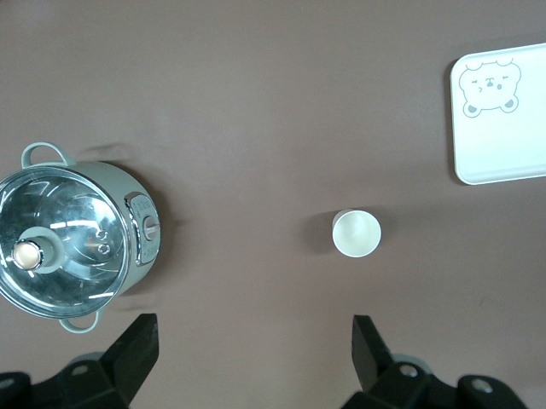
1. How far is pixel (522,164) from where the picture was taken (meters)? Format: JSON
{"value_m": 0.580}
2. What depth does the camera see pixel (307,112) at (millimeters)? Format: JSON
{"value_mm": 587}
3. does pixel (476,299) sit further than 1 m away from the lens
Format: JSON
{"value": false}
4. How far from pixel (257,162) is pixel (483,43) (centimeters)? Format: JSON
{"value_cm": 43.6}
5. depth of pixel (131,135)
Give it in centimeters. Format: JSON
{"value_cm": 60.8}
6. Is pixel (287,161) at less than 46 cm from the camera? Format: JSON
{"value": false}
